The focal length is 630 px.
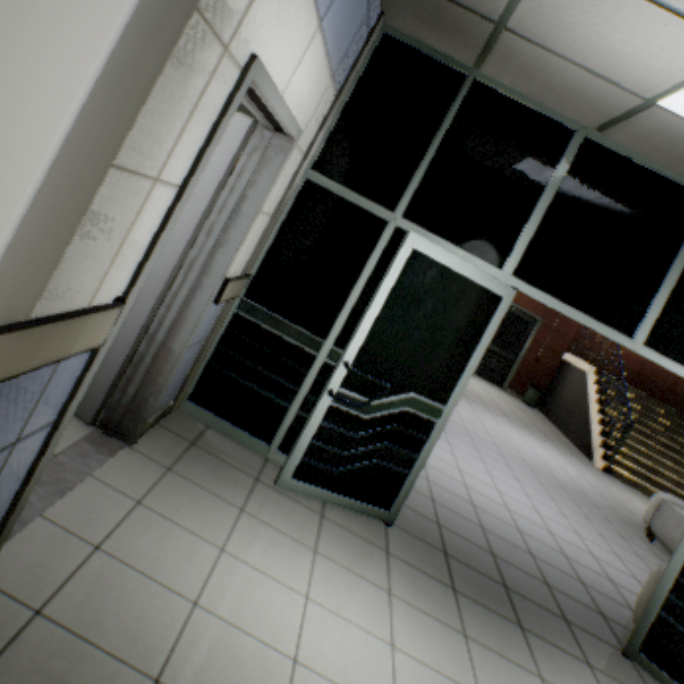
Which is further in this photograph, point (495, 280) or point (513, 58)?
point (495, 280)

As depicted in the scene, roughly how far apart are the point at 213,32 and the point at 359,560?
3.34 meters

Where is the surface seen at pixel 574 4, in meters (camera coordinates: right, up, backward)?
(1.16, 1.68, -2.88)

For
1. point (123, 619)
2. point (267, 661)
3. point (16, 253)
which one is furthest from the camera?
point (267, 661)

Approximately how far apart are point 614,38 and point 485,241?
6.04 feet

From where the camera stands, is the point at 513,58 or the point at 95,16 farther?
the point at 513,58

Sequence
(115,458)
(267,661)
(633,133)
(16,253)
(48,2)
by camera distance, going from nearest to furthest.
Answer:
(48,2) → (16,253) → (267,661) → (115,458) → (633,133)

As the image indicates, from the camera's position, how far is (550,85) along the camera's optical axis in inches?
158

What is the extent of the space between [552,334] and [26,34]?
17.6 meters

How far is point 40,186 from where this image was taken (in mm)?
1381

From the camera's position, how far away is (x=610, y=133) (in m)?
4.33

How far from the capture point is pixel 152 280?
12.4 feet

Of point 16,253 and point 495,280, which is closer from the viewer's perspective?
point 16,253

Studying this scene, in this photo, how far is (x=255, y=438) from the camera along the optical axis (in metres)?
4.93

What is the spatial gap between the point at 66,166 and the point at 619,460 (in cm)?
1369

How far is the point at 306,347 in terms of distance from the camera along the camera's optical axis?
4.82 m

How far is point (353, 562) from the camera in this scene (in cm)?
416

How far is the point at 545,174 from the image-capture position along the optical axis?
4.54m

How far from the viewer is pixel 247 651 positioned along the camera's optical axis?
9.64 ft

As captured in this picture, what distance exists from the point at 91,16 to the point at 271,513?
3.36 meters

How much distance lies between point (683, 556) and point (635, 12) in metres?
3.90

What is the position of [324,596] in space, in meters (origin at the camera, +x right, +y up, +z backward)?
(-0.09, -1.30, -3.64)

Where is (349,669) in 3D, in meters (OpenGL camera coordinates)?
(0.04, -1.45, -3.20)
